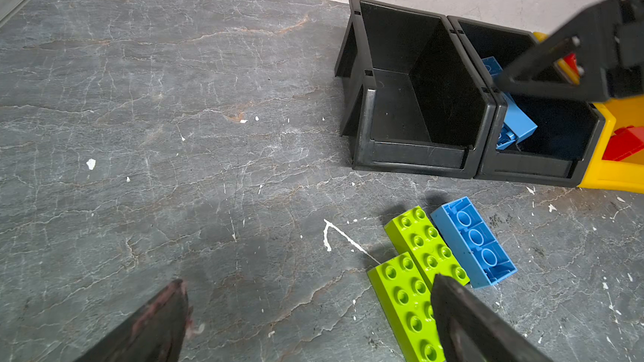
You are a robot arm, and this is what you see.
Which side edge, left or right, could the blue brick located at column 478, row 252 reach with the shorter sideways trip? right
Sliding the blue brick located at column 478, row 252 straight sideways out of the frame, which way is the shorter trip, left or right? right
